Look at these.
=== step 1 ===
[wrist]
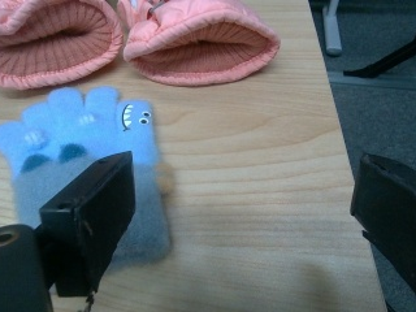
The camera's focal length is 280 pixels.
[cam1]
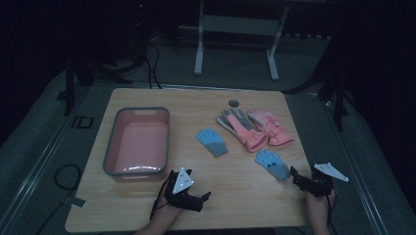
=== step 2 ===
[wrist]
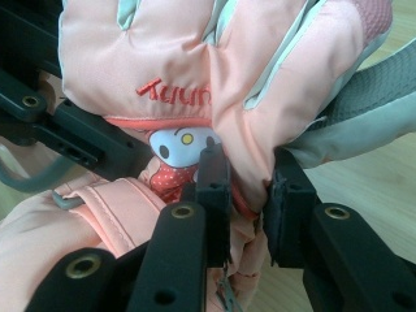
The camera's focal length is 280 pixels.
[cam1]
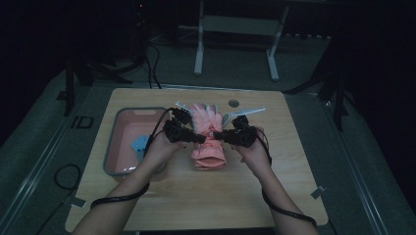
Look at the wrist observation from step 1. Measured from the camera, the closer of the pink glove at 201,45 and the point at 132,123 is the point at 132,123.
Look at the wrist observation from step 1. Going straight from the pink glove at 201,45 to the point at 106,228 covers 14.6 cm.
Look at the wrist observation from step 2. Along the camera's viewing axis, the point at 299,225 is 7.4 cm out.
